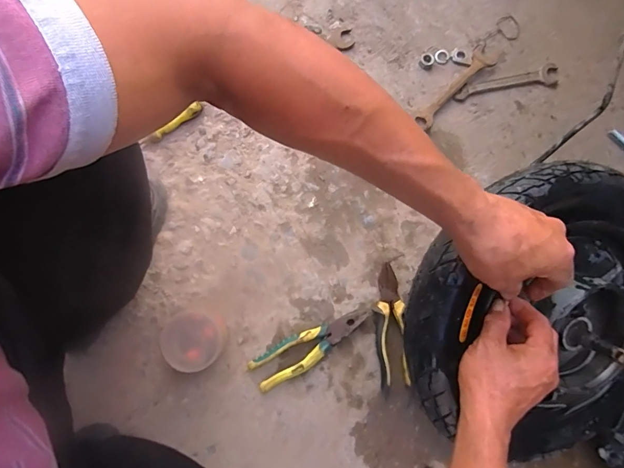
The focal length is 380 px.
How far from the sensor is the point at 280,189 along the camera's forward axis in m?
0.654

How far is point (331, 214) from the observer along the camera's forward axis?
2.123ft

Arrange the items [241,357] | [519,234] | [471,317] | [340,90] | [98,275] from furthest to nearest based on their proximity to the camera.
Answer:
1. [241,357]
2. [98,275]
3. [471,317]
4. [519,234]
5. [340,90]

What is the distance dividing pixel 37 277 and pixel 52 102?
0.344m

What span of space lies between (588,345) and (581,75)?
52.1 cm

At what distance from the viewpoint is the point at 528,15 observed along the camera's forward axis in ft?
2.312

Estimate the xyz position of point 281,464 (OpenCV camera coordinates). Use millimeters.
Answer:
(-46, 347, 576)

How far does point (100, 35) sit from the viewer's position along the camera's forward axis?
7.35 inches

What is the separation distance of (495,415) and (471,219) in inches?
7.25

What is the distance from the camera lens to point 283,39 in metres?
0.240

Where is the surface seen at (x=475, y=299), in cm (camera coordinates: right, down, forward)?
(18.0, 7.2, 41.9)

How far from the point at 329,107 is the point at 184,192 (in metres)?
0.462

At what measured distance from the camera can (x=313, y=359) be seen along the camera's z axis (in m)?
0.583

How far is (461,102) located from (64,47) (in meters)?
0.645

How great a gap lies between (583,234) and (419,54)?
42.8cm

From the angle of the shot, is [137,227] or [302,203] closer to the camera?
[137,227]

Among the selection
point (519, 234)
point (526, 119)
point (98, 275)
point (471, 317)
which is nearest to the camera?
point (519, 234)

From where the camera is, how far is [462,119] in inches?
26.45

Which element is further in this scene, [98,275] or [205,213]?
[205,213]

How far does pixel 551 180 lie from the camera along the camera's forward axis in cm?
41.6

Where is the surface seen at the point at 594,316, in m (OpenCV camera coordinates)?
(0.348, 0.102, 0.469)

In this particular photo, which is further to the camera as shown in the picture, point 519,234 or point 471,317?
point 471,317

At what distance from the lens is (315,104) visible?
0.835 feet
